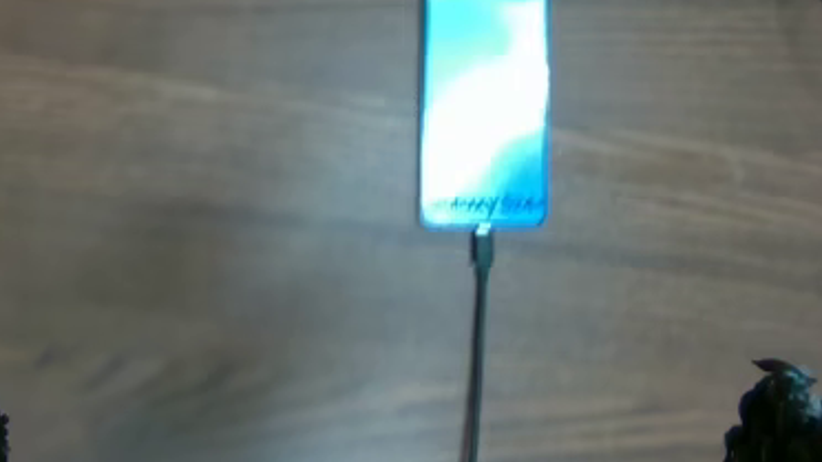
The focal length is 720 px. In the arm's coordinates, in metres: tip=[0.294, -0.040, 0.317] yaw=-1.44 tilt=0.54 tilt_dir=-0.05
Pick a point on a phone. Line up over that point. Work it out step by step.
Phone: pixel (485, 155)
Going straight down, the gripper lands at: (288, 272)
Error right in the picture ≈ 0.115 m
Error up in the picture ≈ 0.069 m
Picture right, in the arm's axes = (cos(yaw), sin(yaw)) = (cos(-1.44), sin(-1.44)) = (0.130, -0.991)
Picture up, in the arm's axes = (-sin(yaw), cos(yaw)) = (0.991, 0.130)
Move = error right × picture right + error up × picture up = 0.115 × (0.130, -0.991) + 0.069 × (0.991, 0.130) = (0.083, -0.105) m
Goal = tip + move = (0.294, -0.040) + (0.083, -0.105) = (0.377, -0.145) m
Distance to move = √(0.083² + (-0.105)²) = 0.134 m
Already lined up (within 0.02 m)? 0.134 ≥ 0.02, so no
